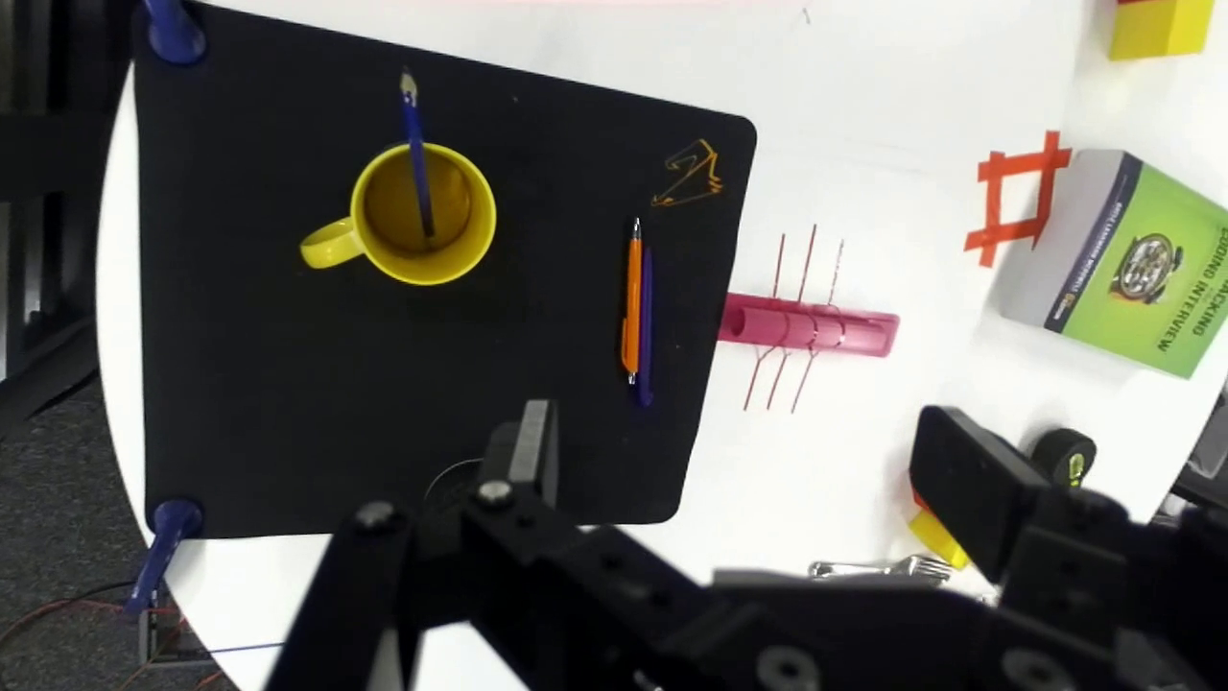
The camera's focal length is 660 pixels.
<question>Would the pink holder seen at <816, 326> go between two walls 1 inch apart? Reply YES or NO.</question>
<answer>NO</answer>
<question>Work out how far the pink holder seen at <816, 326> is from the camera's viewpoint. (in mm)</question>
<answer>581 millimeters</answer>
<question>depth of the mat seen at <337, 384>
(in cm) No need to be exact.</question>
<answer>49 centimeters</answer>
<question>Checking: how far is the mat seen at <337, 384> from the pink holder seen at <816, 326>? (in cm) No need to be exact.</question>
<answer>40 centimeters</answer>
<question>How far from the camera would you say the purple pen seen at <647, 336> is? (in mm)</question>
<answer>548 millimeters</answer>
